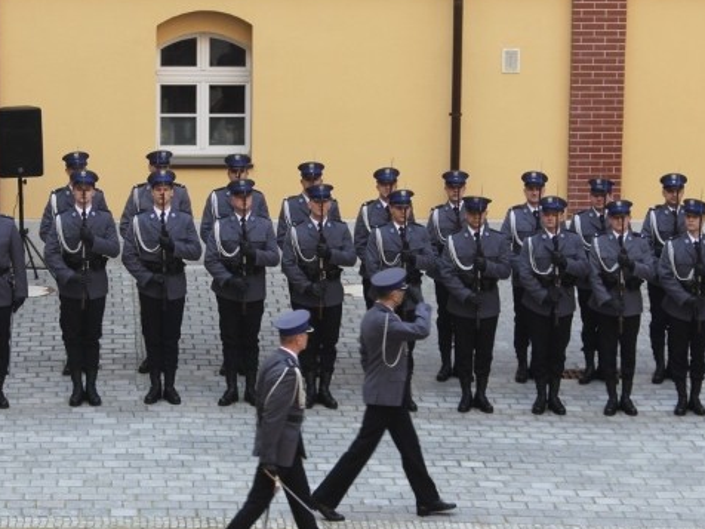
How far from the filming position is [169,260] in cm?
1628

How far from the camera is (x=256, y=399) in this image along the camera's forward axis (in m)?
12.0

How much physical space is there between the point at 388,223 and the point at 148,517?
444 cm

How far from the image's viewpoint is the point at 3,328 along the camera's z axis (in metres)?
16.0

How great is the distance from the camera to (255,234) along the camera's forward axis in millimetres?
16341

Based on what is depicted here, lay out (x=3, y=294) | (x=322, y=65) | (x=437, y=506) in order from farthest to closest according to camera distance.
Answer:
(x=322, y=65) → (x=3, y=294) → (x=437, y=506)

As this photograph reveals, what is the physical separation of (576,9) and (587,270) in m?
6.16

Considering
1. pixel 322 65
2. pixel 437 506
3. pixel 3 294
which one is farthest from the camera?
pixel 322 65

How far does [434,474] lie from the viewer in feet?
47.4

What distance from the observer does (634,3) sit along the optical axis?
22.0 metres

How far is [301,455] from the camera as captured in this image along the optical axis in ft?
39.7

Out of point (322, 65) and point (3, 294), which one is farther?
point (322, 65)

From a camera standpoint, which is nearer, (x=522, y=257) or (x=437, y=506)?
(x=437, y=506)

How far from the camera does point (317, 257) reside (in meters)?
16.4

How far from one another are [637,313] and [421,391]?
74.2 inches

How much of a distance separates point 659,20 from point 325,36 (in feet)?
11.8

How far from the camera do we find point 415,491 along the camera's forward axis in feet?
44.0

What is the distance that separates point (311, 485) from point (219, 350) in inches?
154

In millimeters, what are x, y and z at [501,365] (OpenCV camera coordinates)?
(1293, 875, 17674)

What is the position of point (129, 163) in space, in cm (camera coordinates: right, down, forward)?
(-238, -108, 2166)

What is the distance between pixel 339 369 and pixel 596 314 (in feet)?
7.38

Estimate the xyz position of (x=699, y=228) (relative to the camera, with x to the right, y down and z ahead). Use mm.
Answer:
(2801, -285, 16507)

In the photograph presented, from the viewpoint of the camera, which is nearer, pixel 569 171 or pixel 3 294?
pixel 3 294
